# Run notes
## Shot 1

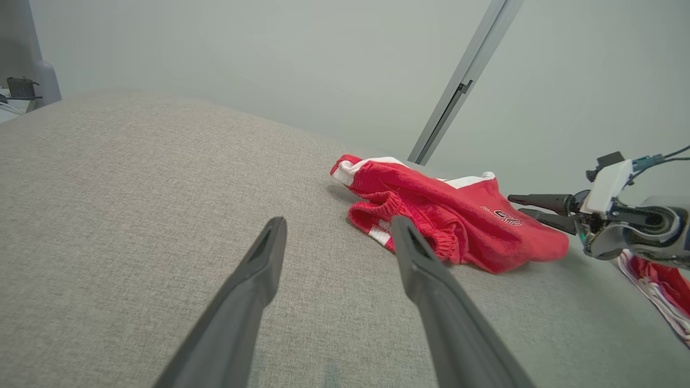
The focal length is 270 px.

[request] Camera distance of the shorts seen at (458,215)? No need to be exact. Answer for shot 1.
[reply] 252 mm
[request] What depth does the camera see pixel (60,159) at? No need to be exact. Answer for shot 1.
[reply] 225 mm
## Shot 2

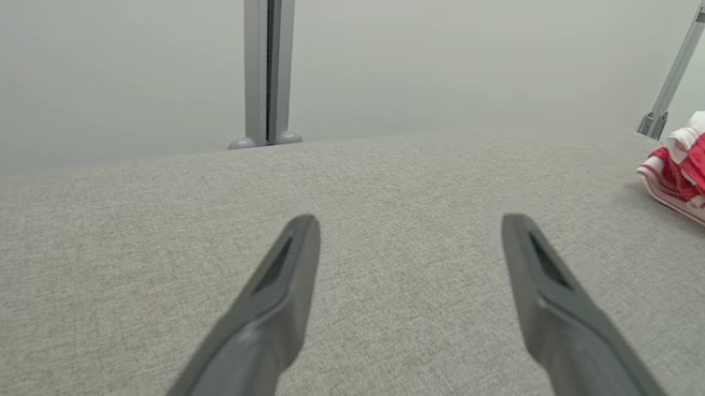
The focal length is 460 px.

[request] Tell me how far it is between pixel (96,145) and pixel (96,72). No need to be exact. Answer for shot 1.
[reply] 536 mm
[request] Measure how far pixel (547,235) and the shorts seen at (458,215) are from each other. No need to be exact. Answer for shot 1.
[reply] 119 mm
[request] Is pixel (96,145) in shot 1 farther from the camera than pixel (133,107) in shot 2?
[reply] no
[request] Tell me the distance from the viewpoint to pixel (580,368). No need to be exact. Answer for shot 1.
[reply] 220 mm
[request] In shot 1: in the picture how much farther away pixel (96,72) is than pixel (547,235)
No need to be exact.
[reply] 313 mm
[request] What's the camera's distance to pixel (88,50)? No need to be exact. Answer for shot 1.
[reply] 566 mm
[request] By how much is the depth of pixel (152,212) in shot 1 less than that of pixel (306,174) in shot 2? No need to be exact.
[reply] 131 mm
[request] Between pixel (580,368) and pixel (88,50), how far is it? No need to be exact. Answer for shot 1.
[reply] 974 mm
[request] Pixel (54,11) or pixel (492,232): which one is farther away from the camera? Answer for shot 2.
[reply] pixel (54,11)
